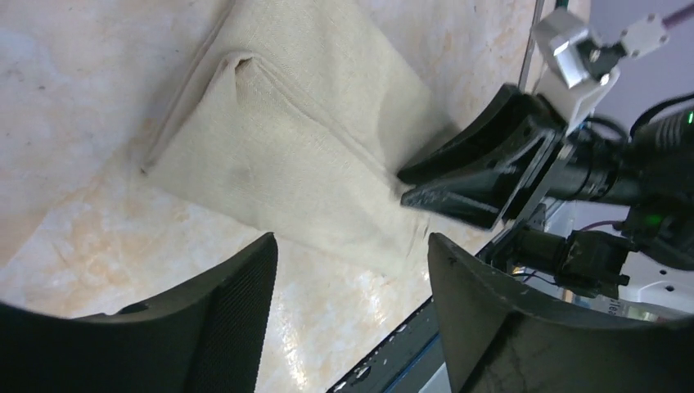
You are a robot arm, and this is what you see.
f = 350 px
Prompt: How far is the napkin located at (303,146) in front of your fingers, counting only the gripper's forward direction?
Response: approx. 10.5 cm

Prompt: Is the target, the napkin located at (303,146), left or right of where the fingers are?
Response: left

